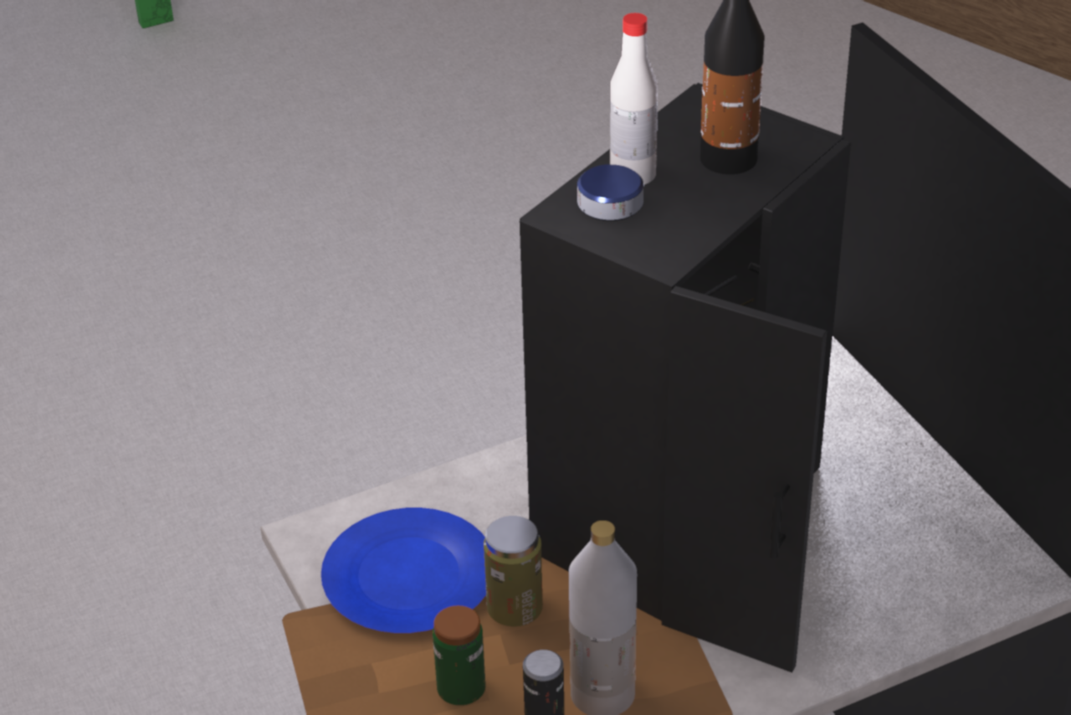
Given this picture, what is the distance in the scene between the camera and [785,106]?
5.358 meters

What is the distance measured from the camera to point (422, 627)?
2.784m

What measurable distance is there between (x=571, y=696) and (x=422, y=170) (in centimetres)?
266.1

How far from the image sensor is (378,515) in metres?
2.959

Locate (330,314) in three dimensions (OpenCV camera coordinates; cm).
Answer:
(-48.7, -10.2, 470.0)

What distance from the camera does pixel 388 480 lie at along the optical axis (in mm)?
4252

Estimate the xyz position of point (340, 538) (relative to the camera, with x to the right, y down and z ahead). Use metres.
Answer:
(-0.288, 0.267, 2.923)

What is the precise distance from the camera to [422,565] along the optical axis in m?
2.890

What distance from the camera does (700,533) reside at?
8.670 feet

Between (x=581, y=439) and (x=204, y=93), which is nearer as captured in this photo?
(x=581, y=439)

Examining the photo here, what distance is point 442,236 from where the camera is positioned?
4.932m

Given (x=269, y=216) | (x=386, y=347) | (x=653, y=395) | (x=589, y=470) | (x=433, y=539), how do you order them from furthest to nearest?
1. (x=269, y=216)
2. (x=386, y=347)
3. (x=433, y=539)
4. (x=589, y=470)
5. (x=653, y=395)

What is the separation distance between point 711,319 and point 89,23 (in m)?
3.815

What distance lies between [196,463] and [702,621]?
184.1cm

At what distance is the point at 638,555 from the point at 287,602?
1.402 metres

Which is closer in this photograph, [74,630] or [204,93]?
[74,630]

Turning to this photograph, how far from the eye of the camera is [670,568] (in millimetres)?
2713
